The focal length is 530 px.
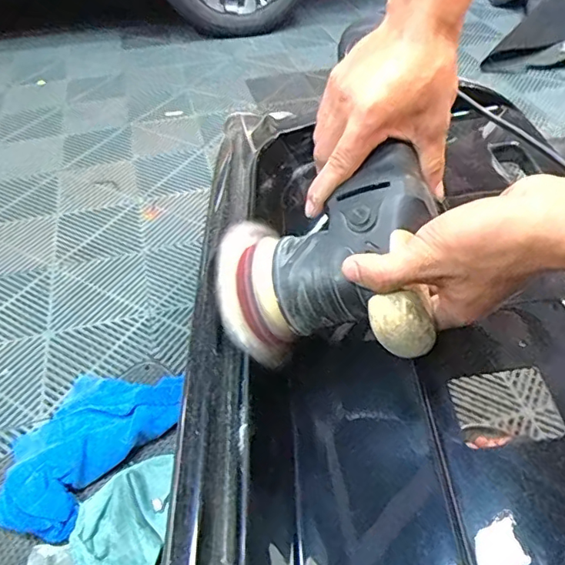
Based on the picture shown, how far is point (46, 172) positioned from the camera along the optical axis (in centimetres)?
135.4

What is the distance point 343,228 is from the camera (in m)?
0.362

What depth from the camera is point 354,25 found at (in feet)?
6.897

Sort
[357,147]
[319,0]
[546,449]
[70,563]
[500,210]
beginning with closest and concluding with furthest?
[500,210], [546,449], [357,147], [70,563], [319,0]

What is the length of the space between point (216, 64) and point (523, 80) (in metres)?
0.983

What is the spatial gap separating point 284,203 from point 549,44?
1489mm

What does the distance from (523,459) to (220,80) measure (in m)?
1.593

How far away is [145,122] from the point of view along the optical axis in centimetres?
153.0

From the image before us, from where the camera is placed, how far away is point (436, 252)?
0.968 feet

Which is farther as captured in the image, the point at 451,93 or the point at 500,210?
the point at 451,93

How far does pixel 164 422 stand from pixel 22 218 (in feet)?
2.291

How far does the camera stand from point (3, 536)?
0.755 meters

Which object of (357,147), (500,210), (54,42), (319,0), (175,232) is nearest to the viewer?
(500,210)

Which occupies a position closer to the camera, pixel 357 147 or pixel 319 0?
pixel 357 147

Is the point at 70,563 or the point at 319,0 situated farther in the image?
the point at 319,0

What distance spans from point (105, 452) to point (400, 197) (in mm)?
642

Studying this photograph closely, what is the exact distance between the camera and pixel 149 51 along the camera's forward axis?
5.926 feet

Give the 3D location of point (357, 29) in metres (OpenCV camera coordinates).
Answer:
(0.300, -1.011, 2.116)

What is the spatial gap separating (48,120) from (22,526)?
1.182 meters

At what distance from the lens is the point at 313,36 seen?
2.011 meters

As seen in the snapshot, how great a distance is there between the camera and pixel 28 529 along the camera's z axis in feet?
2.426

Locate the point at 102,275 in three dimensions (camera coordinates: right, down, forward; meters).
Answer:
(-0.382, -0.014, 1.126)

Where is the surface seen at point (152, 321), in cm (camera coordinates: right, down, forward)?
(-25.3, 7.5, 102.6)
